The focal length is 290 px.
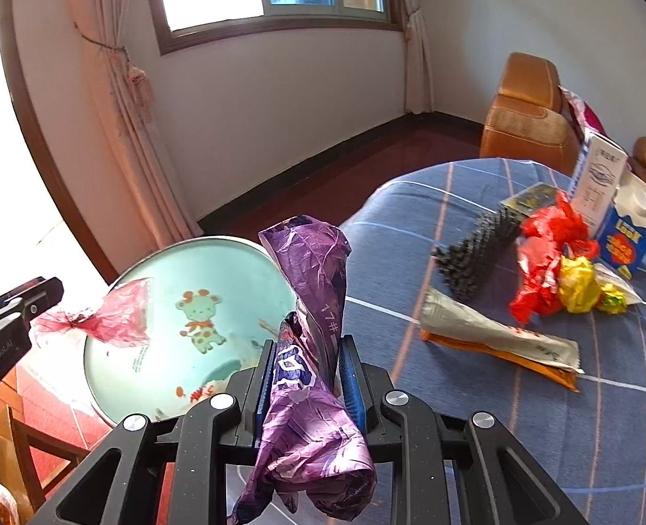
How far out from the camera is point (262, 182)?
1432 millimetres

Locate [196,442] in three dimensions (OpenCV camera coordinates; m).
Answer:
(-0.031, 0.044, 0.057)

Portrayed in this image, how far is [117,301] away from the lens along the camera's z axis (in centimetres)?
16.0

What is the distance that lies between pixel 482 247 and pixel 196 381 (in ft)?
1.39

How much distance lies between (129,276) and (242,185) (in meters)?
1.15

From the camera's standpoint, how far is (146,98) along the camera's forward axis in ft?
2.29

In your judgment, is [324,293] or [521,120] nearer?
[324,293]

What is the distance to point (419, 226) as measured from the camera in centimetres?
27.2

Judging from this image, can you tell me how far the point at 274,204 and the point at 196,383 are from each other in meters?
1.19

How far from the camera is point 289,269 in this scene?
12.0cm

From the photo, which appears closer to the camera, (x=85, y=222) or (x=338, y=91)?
(x=85, y=222)

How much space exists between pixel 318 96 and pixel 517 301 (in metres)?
1.59

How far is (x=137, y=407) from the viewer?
0.23 m

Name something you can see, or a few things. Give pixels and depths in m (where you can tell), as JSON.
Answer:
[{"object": "desk", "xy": [592, 436]}, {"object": "crumpled purple wrapper", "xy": [314, 389], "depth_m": 0.084}]

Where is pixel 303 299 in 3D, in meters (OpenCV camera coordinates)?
(-0.008, 0.014, 0.114)

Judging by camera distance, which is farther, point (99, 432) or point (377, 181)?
point (377, 181)

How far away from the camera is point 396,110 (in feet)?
6.92

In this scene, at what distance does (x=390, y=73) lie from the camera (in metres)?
1.84
